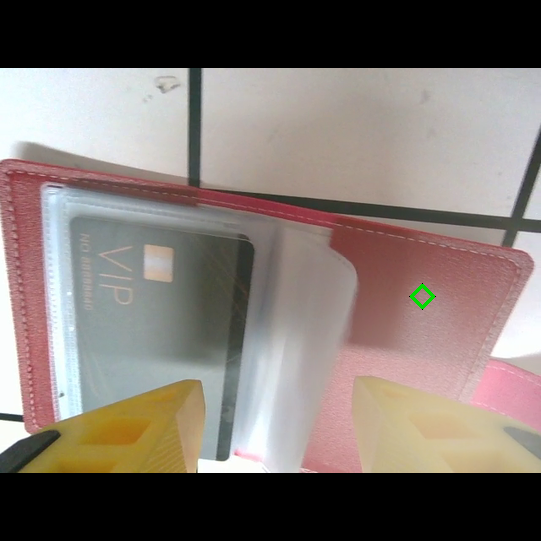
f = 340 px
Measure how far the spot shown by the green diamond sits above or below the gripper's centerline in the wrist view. Up 0.7 inches.
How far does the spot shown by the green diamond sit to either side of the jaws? Right 1.9 inches.
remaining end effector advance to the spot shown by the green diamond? About 1.0 inches.
